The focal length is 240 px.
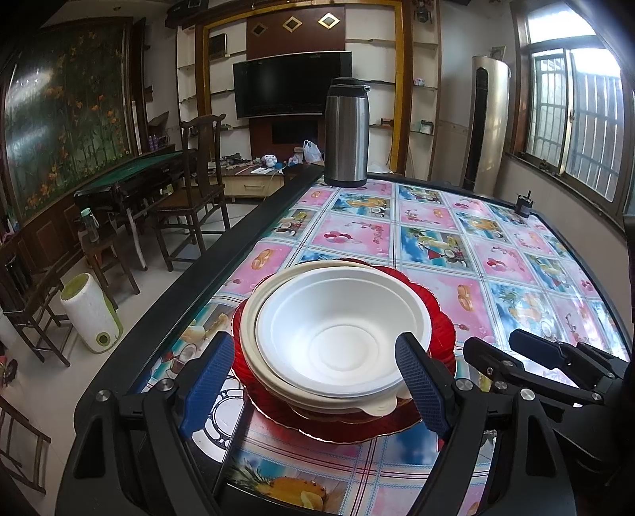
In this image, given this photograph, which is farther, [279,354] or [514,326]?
[514,326]

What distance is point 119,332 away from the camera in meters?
1.06

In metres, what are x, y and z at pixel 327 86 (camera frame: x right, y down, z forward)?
(0.118, -1.728, 1.842)

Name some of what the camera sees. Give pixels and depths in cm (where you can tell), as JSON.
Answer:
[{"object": "white bin", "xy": [91, 314]}, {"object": "steel thermos jug", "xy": [346, 133], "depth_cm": 57.1}]

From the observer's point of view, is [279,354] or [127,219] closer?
[279,354]

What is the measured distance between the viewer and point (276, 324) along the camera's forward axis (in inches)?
7.65

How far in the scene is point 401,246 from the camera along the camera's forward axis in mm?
397

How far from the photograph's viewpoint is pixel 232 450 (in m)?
0.15

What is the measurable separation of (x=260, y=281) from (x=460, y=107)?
2.51 metres

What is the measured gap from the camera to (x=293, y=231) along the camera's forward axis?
0.43 metres

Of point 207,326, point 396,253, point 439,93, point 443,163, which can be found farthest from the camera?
point 443,163

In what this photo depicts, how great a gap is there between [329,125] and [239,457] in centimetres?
69.2

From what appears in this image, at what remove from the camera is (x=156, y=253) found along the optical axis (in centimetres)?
173.3

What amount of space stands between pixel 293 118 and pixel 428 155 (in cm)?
142.8

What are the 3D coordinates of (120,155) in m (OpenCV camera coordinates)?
(-2.423, -1.416, 2.084)

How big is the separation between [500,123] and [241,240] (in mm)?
2237

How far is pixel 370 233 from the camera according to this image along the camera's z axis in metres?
0.43

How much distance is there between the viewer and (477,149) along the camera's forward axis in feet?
5.21
